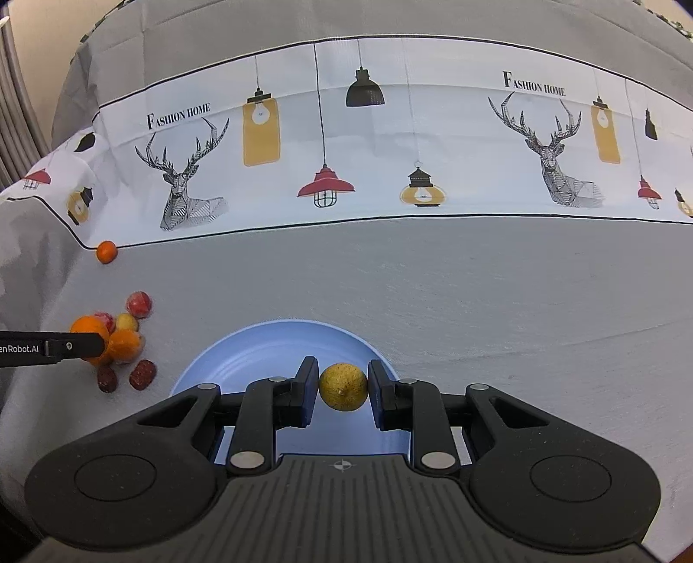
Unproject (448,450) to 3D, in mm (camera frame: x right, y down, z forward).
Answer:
(22, 34, 62)

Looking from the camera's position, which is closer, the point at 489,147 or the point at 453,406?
the point at 453,406

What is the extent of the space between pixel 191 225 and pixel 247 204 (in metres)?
0.094

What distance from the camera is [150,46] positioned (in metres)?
0.377

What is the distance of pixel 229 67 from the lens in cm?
41.6

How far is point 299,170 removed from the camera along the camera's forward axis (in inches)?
17.93

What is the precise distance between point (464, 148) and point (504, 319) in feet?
0.924

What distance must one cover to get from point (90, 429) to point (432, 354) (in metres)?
0.350

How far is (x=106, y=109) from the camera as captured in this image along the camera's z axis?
1.371 ft

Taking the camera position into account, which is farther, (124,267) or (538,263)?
(124,267)

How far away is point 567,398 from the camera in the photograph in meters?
0.222

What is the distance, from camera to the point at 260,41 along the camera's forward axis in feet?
1.298

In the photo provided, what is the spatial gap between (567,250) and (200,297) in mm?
454

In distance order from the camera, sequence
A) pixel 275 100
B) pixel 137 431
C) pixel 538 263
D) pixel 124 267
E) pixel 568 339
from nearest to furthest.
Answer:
pixel 137 431
pixel 568 339
pixel 538 263
pixel 124 267
pixel 275 100

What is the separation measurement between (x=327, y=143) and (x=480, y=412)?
454mm

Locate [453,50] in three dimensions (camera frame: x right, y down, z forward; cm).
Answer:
(17.1, -37.8, 38.5)

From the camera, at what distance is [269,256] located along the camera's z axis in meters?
0.382

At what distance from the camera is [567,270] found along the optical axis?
1.049 feet

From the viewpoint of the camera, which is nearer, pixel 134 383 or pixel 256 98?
pixel 134 383

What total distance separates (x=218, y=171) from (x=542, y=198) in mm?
504

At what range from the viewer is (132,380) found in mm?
263

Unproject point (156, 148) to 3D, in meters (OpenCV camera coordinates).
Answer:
(-0.337, -0.255, 0.471)

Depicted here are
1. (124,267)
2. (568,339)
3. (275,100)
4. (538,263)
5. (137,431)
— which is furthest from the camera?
(275,100)
